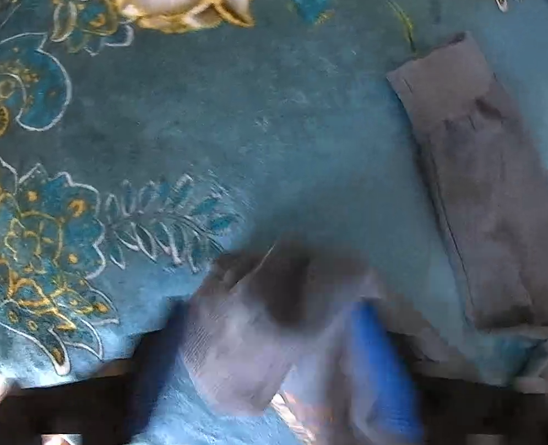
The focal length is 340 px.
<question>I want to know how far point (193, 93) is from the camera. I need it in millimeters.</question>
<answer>217 millimeters</answer>
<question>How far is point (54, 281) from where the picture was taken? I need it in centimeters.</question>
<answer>21.2 centimeters</answer>
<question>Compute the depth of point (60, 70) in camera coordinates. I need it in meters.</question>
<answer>0.196 meters</answer>
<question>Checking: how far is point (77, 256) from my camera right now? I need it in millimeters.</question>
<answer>214 millimeters</answer>
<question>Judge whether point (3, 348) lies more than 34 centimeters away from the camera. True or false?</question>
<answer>false</answer>
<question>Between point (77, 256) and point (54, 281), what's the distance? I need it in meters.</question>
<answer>0.030 meters</answer>
